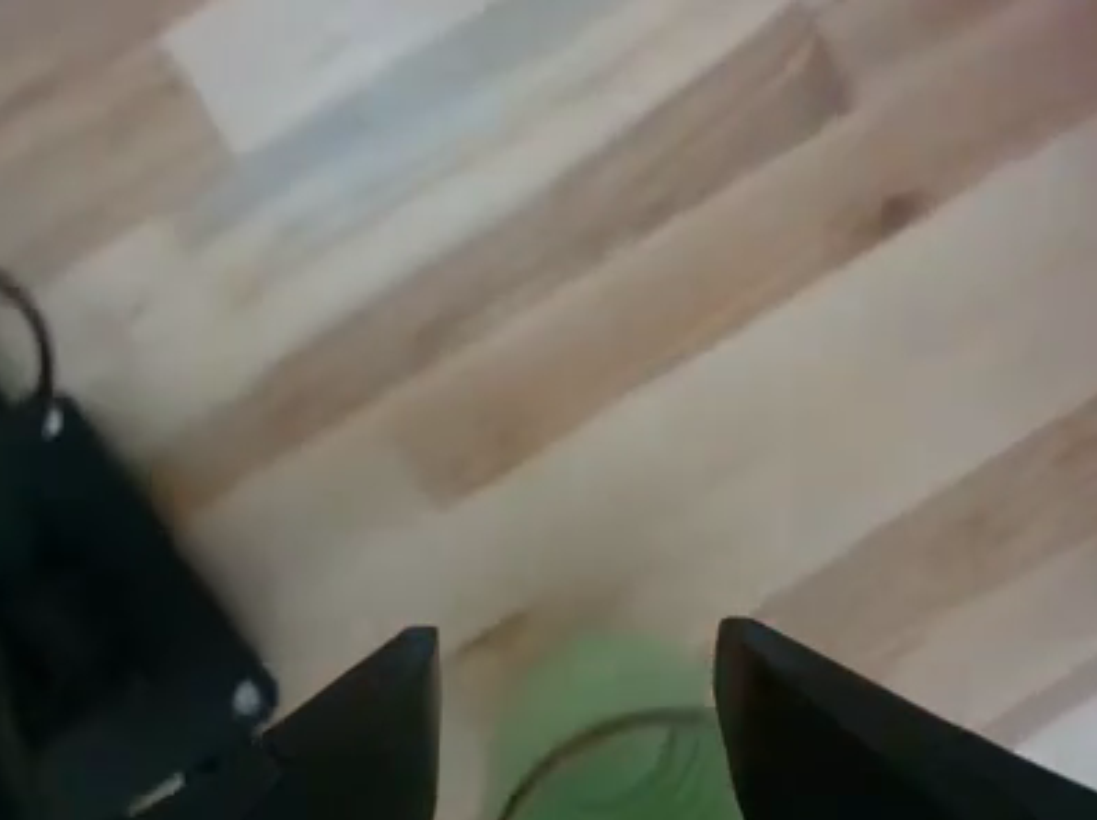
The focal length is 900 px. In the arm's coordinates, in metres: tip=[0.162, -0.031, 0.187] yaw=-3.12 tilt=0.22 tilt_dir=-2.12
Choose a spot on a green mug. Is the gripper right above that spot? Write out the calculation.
Green mug: at (628, 818)
Going straight down, the gripper lands at: (451, 466)
Gap right in the picture ≈ 0.060 m
Gap up in the picture ≈ -0.124 m
Picture right, in the arm's axes = (cos(yaw), sin(yaw)) = (cos(-3.12), sin(-3.12)) = (-1.000, -0.022)
Picture up, in the arm's axes = (-sin(yaw), cos(yaw)) = (0.022, -1.000)
Move = gap right × picture right + gap up × picture up = 0.060 × (-1.000, -0.022) + (-0.124) × (0.022, -1.000) = (-0.063, 0.123) m
New position = tip + move = (0.162, -0.031) + (-0.063, 0.123) = (0.099, 0.092) m
Distance to move = √((-0.063)² + 0.123²) = 0.138 m
Lined up (within 0.02 m)? 0.138 ≥ 0.02, so no
